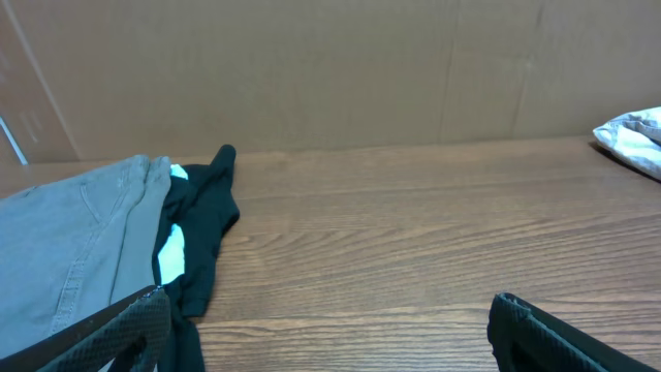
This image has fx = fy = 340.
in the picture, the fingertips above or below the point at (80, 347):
above
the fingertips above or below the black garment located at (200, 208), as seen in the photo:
below
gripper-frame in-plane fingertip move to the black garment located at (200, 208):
15.6 cm left / 12.6 cm down
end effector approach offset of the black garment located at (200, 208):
27.6 cm
